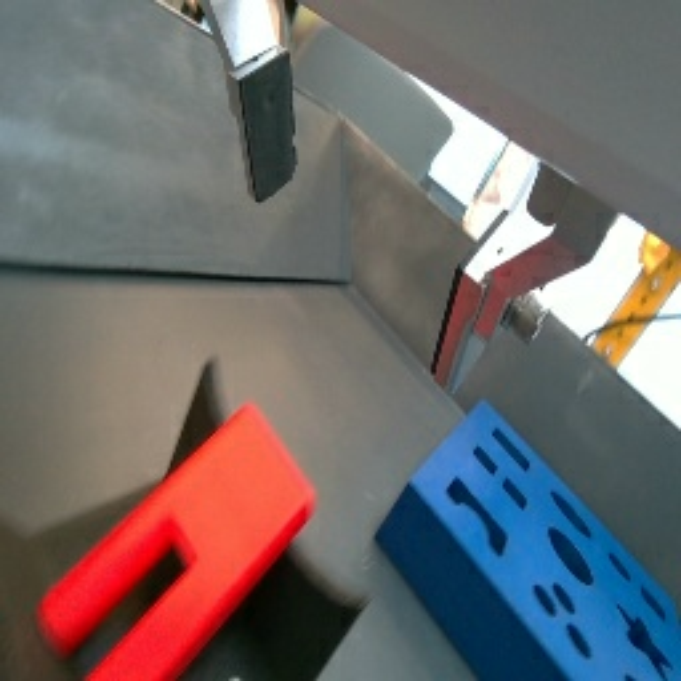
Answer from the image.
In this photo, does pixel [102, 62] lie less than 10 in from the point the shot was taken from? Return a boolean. False
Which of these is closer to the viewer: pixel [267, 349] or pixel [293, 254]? Pixel [267, 349].
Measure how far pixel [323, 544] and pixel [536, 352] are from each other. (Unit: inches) 14.8 in.
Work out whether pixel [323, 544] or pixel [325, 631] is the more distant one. Pixel [323, 544].
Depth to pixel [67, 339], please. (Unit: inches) 11.0 in.
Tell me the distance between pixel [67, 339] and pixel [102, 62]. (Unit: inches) 7.7 in.
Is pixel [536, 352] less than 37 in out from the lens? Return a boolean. True
